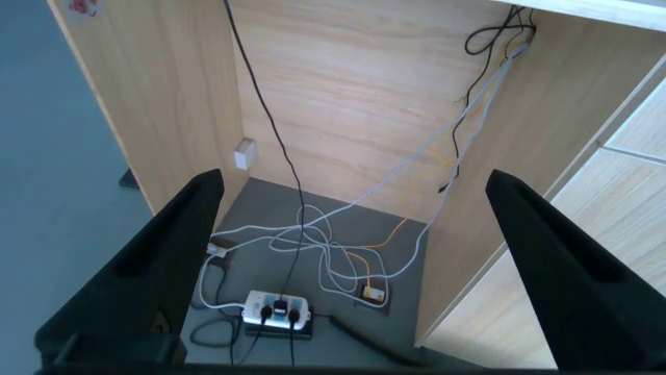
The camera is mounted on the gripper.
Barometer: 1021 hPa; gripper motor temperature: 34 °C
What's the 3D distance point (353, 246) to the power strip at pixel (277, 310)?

0.365 metres

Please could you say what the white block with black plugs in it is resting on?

It is resting on the grey floor.

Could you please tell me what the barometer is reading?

1021 hPa

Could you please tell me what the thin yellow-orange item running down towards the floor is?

It is a thin yellow-orange cable.

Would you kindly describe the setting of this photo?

It shows the space under a light wooden desk, with a grey floor.

